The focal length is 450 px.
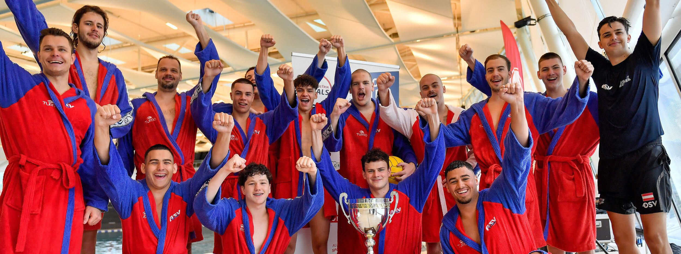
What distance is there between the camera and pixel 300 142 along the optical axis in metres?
4.28

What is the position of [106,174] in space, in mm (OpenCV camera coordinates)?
(-1603, 329, 3119)

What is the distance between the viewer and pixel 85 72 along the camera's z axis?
3.71 meters

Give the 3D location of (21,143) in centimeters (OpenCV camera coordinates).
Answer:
(-202, 11, 288)

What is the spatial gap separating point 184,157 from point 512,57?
22.6 feet

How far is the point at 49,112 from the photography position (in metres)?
2.96

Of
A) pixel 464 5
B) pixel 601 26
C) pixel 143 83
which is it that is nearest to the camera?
pixel 601 26

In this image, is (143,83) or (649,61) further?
(143,83)

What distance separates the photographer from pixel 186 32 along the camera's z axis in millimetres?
12398

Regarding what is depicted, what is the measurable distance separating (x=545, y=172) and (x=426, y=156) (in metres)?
1.05

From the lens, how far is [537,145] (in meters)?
3.96

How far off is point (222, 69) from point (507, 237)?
275 cm

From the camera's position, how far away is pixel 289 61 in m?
15.3

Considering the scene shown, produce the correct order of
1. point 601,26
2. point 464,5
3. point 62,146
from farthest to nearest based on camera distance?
point 464,5 → point 601,26 → point 62,146

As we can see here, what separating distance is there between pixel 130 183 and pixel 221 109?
5.04 feet

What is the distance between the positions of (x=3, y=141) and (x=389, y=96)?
116 inches

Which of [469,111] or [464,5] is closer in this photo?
[469,111]

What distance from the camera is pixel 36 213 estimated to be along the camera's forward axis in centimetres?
282

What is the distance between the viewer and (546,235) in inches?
148

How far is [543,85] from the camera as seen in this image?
404 inches

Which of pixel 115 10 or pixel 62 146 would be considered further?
pixel 115 10

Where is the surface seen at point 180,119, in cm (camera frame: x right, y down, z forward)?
(-144, -6, 407)

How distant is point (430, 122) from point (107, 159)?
2.35 metres
